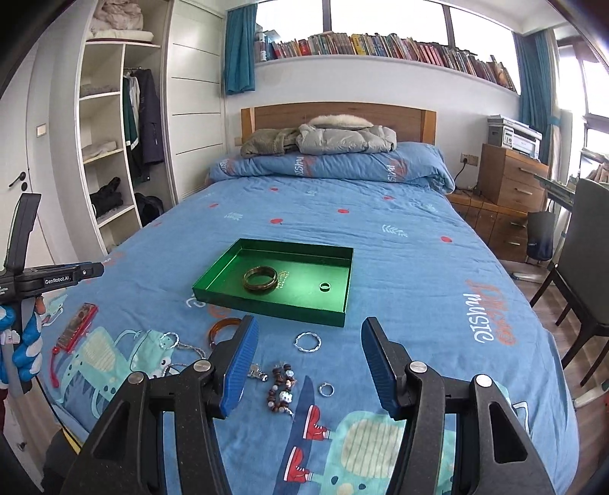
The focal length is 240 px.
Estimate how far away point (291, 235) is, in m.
0.68
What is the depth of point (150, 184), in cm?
140.3
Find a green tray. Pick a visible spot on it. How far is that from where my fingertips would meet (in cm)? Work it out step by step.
Where the fingertips would meet: pixel (312, 324), depth ≈ 12.9 cm
Green tray: pixel (303, 267), depth ≈ 53.5 cm
Forward = object depth − fingertip depth = 53.5 − 12.9 = 40.6 cm
Right of the fingertips ≈ -1.6 cm
Down from the fingertips ≈ -2.0 cm
Straight-line distance = √(forward² + right² + down²) = √(40.6² + (-1.6)² + (-2.0)²) = 40.7 cm
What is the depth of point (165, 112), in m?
1.12
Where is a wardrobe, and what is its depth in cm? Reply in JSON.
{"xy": [191, 83], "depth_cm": 122.3}
